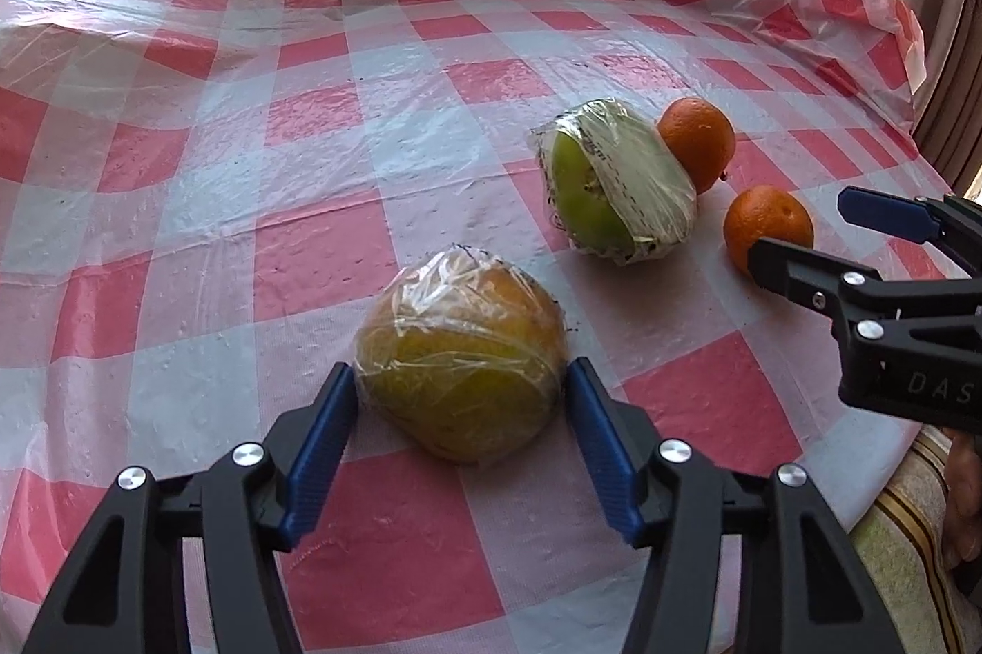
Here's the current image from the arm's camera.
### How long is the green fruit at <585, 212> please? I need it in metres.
0.039 m

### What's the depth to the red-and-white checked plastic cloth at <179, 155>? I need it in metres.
0.209 m

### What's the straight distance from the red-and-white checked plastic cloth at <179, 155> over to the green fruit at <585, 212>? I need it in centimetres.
22.9 cm

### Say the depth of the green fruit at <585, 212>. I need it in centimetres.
13.3 cm

